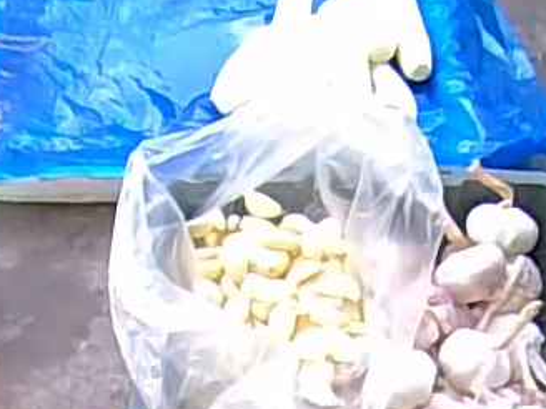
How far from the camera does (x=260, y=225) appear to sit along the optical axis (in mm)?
760

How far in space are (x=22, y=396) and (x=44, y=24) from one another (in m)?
0.512

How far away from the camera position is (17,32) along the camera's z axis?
1.185 meters

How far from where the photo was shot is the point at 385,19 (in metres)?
1.193

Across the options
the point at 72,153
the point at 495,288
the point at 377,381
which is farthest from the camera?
the point at 72,153

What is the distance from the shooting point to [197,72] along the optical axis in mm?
1177

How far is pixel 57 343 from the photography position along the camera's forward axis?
972 millimetres

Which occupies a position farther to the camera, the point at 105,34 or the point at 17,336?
the point at 105,34

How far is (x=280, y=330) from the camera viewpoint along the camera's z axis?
0.706 m

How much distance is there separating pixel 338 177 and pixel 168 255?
13.9 centimetres

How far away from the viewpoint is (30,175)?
103.4cm

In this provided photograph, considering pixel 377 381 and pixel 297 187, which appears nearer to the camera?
pixel 377 381

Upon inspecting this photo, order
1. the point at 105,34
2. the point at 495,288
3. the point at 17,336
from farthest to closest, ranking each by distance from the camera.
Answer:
the point at 105,34 → the point at 17,336 → the point at 495,288

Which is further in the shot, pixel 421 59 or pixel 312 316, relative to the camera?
pixel 421 59

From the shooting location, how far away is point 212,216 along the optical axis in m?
0.765

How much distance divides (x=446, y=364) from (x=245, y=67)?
56.0 cm

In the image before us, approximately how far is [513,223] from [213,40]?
57.0 cm

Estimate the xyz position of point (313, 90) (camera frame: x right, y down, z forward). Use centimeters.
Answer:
(4.7, -13.5, 112.2)

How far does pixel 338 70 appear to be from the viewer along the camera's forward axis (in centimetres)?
114.2

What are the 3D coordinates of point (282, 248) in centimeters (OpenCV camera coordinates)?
(0.7, 3.5, 74.0)

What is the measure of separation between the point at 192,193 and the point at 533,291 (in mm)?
285

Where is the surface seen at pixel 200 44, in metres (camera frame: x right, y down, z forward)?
(-0.095, -0.207, 1.207)

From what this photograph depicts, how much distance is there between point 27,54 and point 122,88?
13.0 cm
